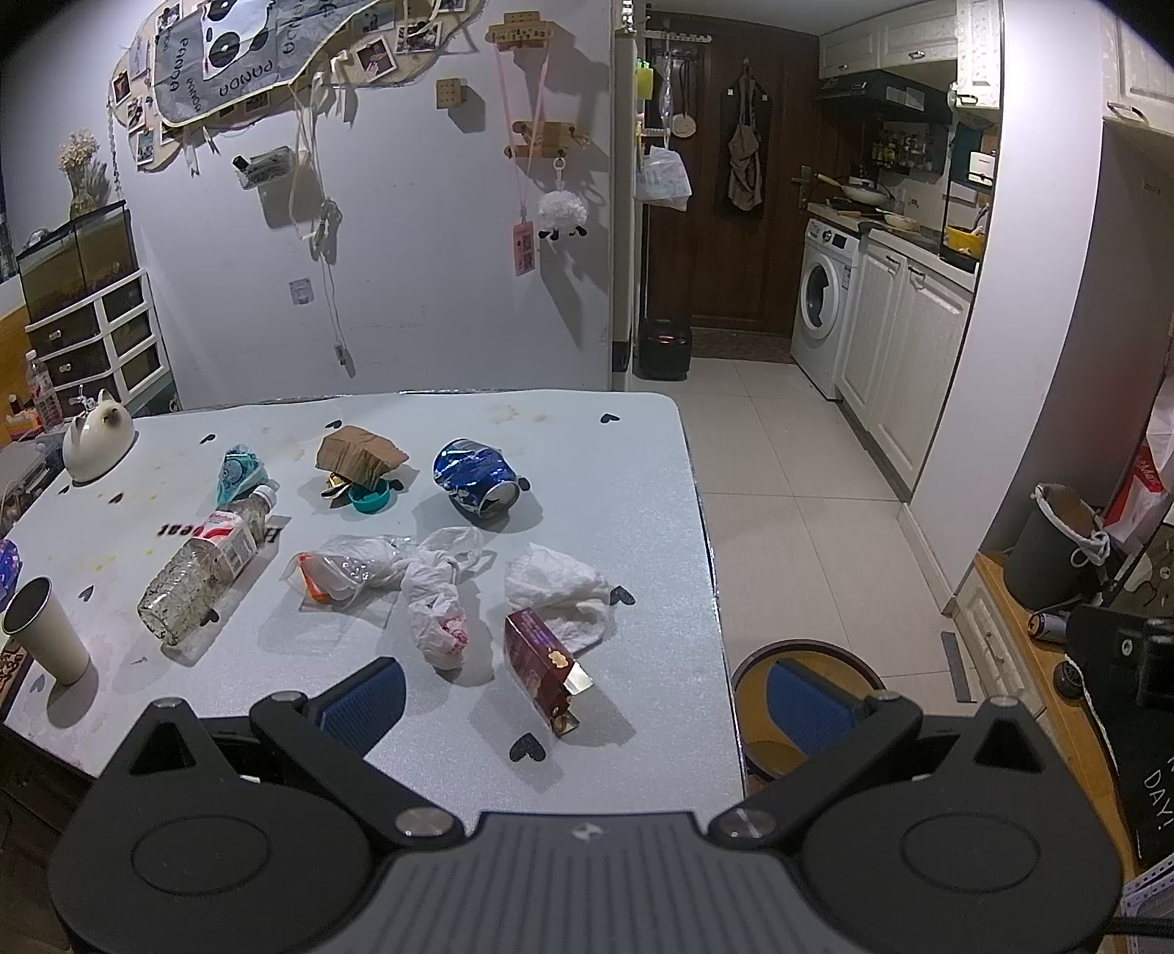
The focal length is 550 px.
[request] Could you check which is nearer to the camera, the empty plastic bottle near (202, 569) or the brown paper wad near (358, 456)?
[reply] The empty plastic bottle.
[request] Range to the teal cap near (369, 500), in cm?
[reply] 63 centimetres.
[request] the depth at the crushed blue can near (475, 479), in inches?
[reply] 22 inches.
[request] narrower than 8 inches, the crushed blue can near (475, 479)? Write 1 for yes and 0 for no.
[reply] 1
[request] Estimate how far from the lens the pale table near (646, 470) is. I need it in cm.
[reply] 67 centimetres.
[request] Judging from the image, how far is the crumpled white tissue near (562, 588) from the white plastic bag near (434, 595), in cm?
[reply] 11 centimetres.
